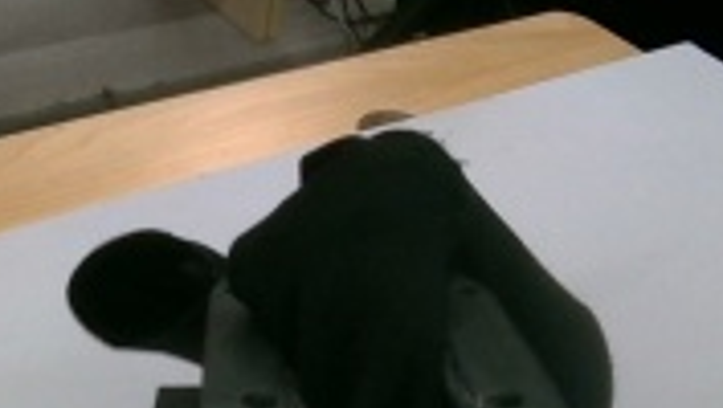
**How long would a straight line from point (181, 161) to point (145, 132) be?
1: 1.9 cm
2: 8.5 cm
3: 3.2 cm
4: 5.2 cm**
3

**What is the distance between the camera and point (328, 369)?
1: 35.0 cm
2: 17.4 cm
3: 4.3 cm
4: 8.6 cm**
4

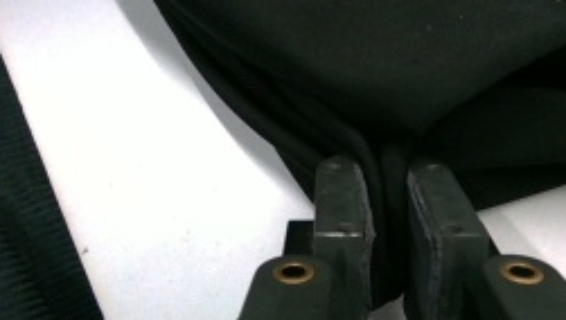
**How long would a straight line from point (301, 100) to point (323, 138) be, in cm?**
1.2 cm

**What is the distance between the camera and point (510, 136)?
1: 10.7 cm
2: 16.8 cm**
1

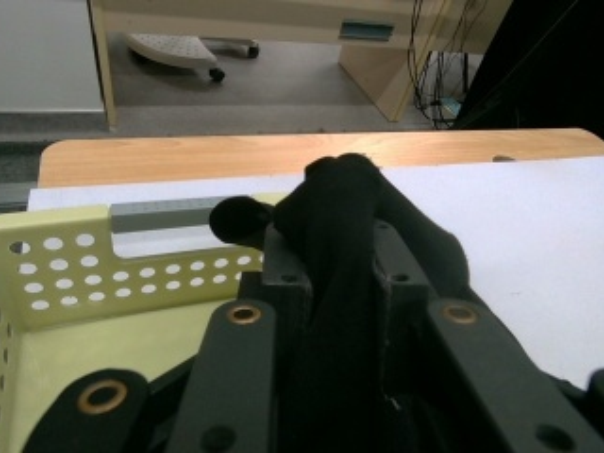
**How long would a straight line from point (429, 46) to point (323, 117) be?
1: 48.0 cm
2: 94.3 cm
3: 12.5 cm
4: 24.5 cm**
1

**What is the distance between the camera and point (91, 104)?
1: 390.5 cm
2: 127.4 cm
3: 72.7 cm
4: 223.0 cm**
2

